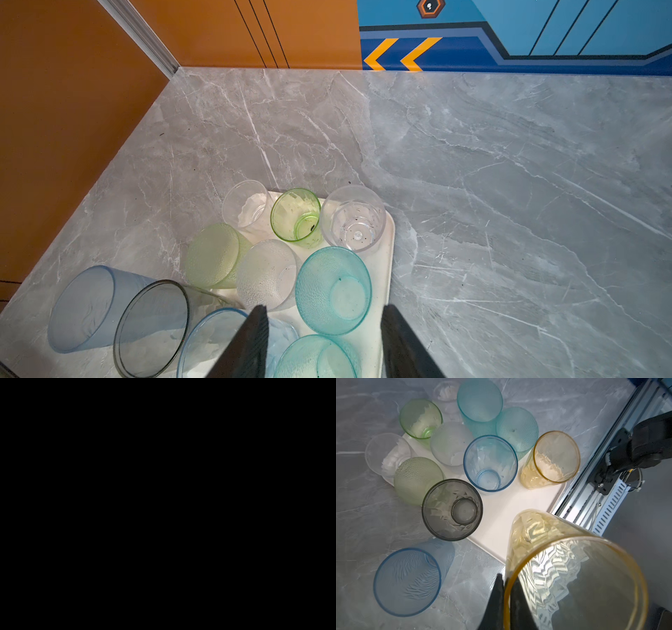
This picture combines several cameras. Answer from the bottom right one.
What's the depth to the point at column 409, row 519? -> The depth is 32.8 cm.
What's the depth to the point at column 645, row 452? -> The depth is 28.5 cm.
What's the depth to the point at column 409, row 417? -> The depth is 26.4 cm.
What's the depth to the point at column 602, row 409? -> The depth is 41.5 cm.
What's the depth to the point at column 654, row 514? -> The depth is 41.9 cm.
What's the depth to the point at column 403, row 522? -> The depth is 32.6 cm.
